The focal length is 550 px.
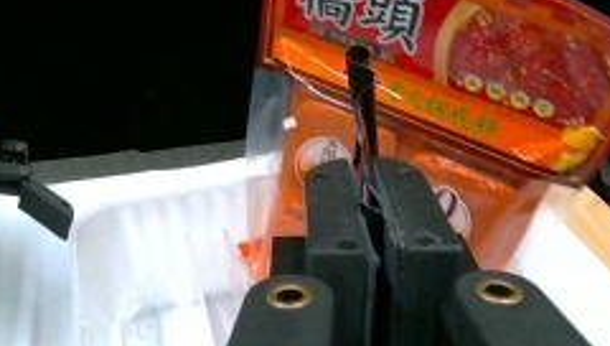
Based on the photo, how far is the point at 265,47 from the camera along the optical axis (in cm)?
30.8

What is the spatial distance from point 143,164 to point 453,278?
1.26m

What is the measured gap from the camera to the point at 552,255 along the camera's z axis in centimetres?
43.4

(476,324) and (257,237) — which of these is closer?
(476,324)

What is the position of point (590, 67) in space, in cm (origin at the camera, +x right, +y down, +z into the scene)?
(12.1, -4.5, 23.1)

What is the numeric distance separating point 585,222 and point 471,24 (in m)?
0.32

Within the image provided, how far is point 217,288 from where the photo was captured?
0.39 meters

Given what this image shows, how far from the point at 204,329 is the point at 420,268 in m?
0.32

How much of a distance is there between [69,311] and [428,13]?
11.97 inches

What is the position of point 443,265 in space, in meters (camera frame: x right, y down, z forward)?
(0.019, 0.013, 0.077)

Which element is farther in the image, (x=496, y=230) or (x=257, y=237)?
(x=257, y=237)

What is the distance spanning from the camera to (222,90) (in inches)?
49.70

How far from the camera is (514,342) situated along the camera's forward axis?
61 millimetres

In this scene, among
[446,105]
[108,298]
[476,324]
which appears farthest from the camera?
[108,298]

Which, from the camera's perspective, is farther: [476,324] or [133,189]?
[133,189]

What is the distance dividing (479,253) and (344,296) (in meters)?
0.23

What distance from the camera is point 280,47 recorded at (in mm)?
303

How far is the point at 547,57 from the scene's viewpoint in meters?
0.24

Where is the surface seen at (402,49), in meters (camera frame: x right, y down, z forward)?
(0.049, -0.061, 0.272)

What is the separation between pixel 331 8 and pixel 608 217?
364 mm

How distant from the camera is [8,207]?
0.46m

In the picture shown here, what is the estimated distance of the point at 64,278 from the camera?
40.4cm

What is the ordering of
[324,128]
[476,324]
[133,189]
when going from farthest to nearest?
[133,189], [324,128], [476,324]
